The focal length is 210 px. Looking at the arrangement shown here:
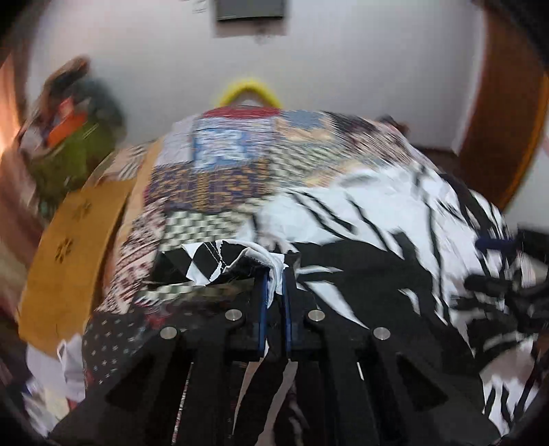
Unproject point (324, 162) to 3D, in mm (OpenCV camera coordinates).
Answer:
(102, -123, 421)

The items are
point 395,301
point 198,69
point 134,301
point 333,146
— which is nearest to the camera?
point 395,301

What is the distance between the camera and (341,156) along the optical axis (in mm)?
420

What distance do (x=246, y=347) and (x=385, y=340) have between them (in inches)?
1.94

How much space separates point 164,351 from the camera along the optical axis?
5.5cm

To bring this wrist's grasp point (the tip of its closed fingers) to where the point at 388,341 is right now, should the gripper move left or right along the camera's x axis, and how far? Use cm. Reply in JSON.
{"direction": "right", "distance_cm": 4.0}

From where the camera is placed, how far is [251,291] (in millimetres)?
91

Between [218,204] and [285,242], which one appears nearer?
[285,242]

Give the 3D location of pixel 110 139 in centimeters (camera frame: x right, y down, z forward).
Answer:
(-115.5, -57.6, 105.3)

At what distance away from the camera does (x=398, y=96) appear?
4.022 feet

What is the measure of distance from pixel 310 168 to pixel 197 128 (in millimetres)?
319

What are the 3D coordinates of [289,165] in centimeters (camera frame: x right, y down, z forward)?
(2.9, -11.8, 43.0)

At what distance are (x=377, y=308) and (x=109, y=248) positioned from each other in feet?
1.610

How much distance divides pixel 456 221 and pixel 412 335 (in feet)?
0.659

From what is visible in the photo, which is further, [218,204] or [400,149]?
[400,149]

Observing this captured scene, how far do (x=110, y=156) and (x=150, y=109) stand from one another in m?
0.592

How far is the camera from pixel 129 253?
0.283 meters

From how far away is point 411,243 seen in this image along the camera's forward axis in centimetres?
21.3

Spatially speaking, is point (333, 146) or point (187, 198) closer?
point (187, 198)

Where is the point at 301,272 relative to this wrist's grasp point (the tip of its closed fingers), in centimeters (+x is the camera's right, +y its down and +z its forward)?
(2.7, 1.7, 7.8)

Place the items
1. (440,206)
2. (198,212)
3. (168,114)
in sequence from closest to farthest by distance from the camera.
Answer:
1. (440,206)
2. (198,212)
3. (168,114)

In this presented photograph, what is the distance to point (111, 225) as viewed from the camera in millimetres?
382

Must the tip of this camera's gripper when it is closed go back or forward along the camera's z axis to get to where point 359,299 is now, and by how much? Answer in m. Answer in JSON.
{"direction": "forward", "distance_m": 0.052}

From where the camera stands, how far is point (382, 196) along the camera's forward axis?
0.903 feet

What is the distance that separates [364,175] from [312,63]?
3.828 feet

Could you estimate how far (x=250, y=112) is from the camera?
0.578 meters

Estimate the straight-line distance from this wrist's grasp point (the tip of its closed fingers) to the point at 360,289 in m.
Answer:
0.107
